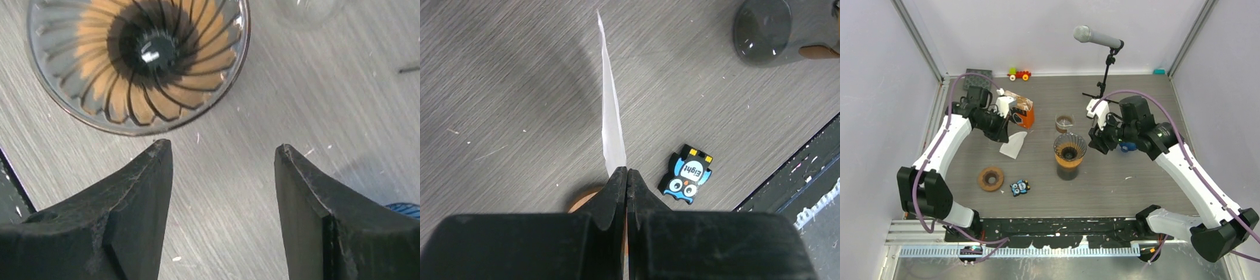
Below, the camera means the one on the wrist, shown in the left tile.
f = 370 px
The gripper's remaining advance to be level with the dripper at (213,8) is 9.1cm.
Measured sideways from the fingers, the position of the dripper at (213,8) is 0.6cm to the left.
